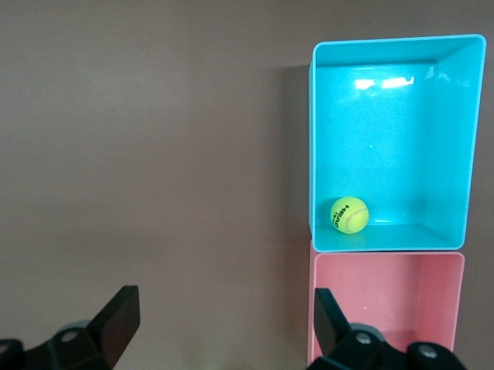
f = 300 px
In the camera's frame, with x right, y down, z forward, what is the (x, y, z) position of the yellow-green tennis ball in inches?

(6.9, 1.6, 20.6)

